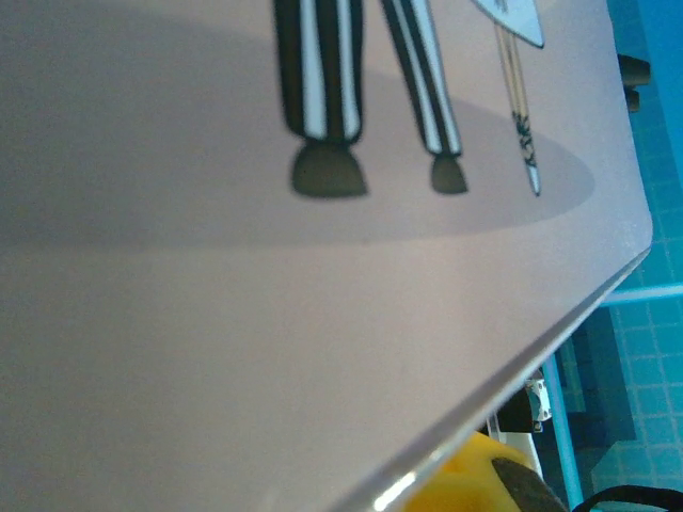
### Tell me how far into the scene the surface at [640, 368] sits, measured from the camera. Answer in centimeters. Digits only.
53.3

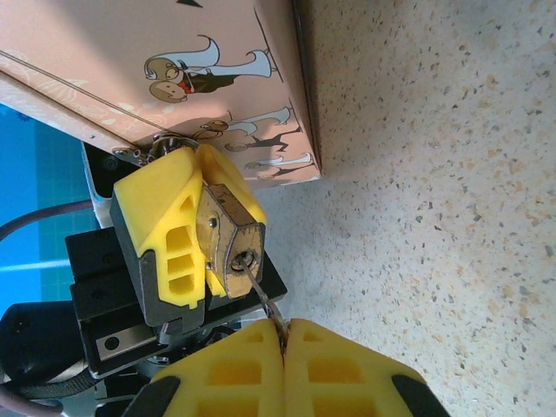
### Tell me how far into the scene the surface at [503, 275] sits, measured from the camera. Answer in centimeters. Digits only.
11.2

